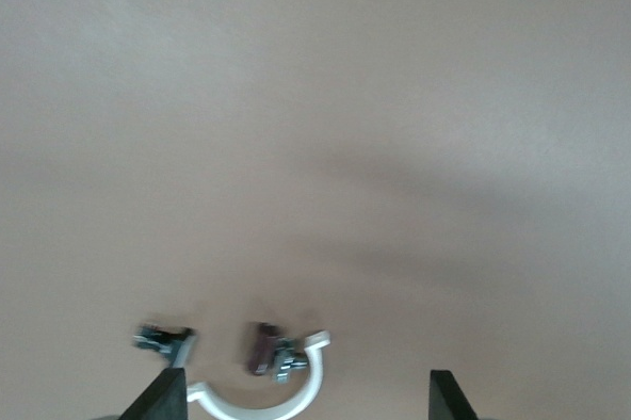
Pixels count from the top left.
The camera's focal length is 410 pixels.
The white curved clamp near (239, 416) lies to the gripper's left.
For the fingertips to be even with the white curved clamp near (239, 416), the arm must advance 36.6 centimetres.
